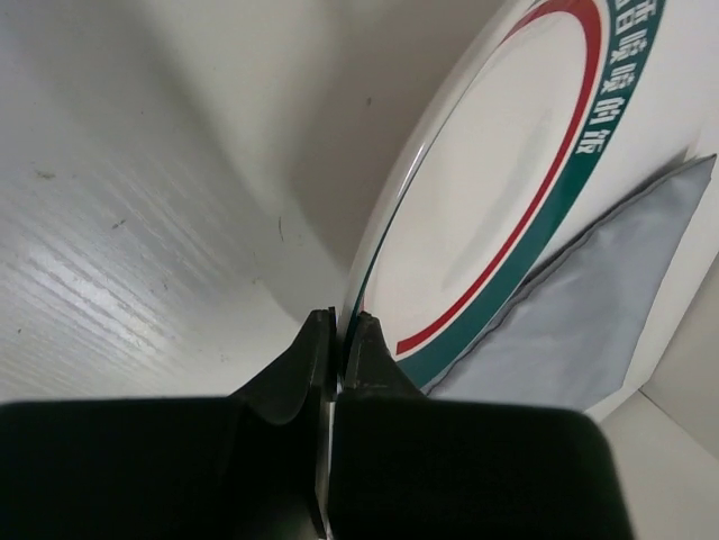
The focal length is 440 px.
pixel (x=363, y=383) vs pixel (x=29, y=397) closest	Pixel (x=363, y=383).
true distance pixel (x=49, y=182) to pixel (x=29, y=397)	0.084 metres.
pixel (x=49, y=182) depth (from camera)	0.117 metres.
pixel (x=472, y=331) → pixel (x=363, y=383) length	0.205 metres.
